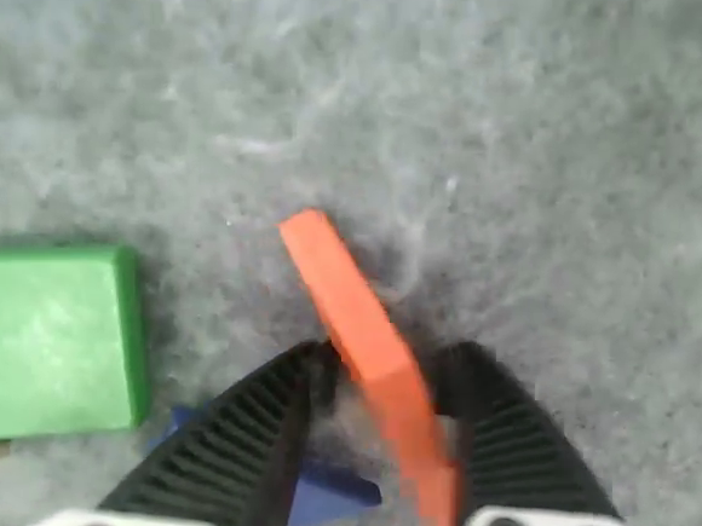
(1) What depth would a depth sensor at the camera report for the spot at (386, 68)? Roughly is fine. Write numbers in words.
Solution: ten centimetres
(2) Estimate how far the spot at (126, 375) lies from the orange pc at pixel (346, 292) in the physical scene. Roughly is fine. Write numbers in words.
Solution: four centimetres
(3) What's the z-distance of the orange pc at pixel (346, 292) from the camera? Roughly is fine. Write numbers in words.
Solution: eleven centimetres
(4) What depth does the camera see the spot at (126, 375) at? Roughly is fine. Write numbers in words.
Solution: eleven centimetres
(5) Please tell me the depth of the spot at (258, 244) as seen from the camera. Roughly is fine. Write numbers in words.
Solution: eleven centimetres
